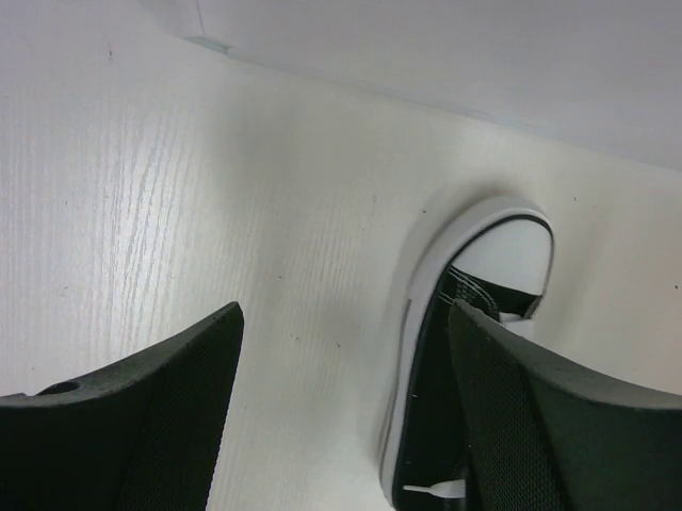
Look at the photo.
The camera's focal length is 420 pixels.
In 3D, how far are the fingertips from the black sneaker seen at column 488, row 261?
(A) 0.167 m
(B) 0.024 m
(C) 0.046 m
(D) 0.088 m
-> (A) 0.167 m
